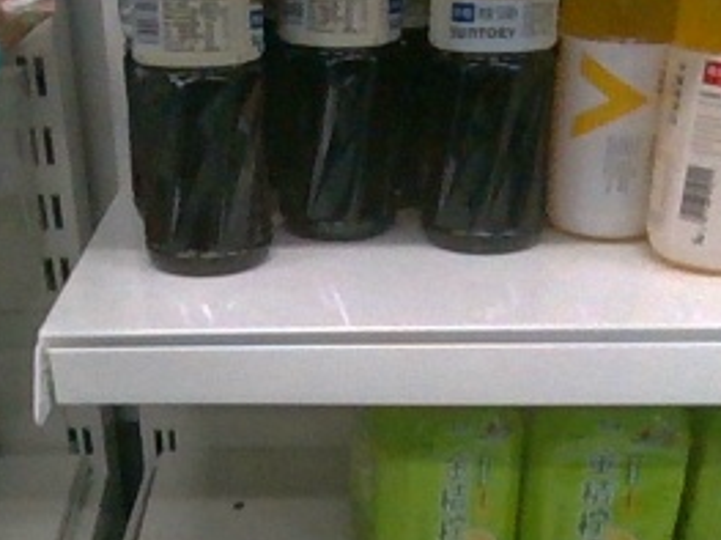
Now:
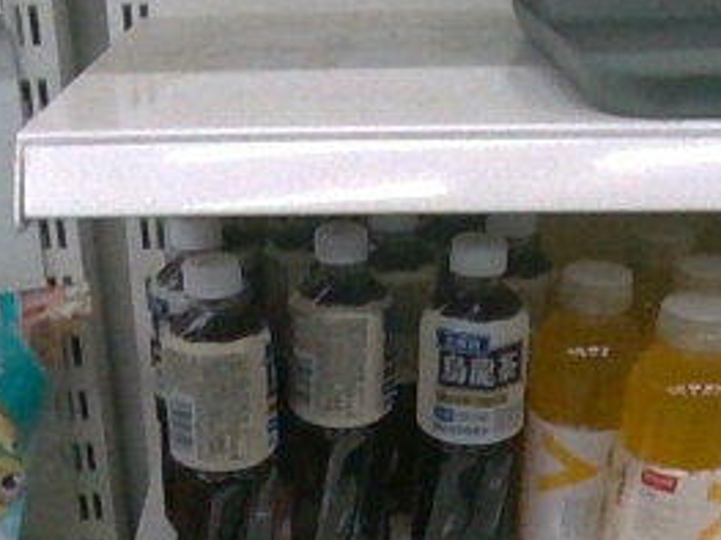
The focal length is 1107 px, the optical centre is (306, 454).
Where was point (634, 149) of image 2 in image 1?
out of view
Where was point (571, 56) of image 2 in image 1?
out of view
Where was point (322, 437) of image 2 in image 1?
[316, 65]
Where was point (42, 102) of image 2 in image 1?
out of view
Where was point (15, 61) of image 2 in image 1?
out of view
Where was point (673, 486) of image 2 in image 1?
out of view
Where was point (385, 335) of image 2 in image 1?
out of view
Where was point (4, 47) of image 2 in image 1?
out of view
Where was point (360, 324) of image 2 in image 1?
out of view
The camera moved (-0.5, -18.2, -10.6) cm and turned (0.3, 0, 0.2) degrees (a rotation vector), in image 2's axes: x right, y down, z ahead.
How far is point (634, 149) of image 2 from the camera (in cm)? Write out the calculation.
In image 1: out of view, so can't triangulate
Depth: about 44.0 cm
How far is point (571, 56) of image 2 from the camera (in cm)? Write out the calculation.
In image 1: out of view, so can't triangulate
Depth: about 49.3 cm
